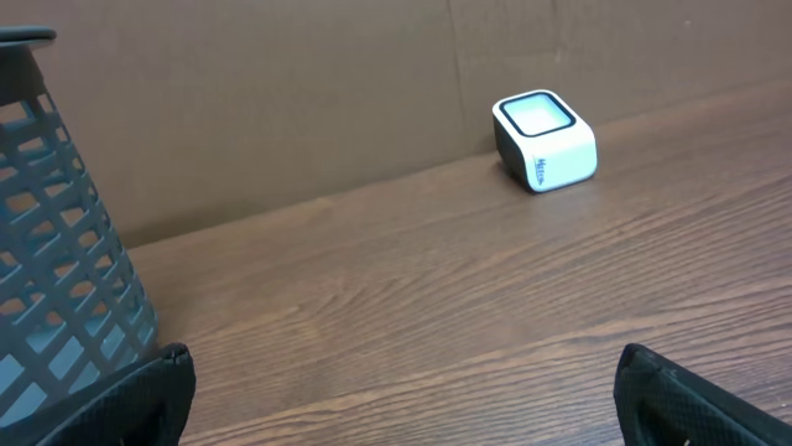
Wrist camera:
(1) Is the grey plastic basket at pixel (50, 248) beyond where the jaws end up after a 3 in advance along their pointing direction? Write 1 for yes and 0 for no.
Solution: 1
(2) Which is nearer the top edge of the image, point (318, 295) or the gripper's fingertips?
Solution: point (318, 295)
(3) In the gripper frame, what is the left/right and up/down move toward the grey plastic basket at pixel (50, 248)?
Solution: left: 22.1 cm / down: 5.3 cm
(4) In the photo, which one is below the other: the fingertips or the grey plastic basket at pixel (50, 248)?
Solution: the fingertips
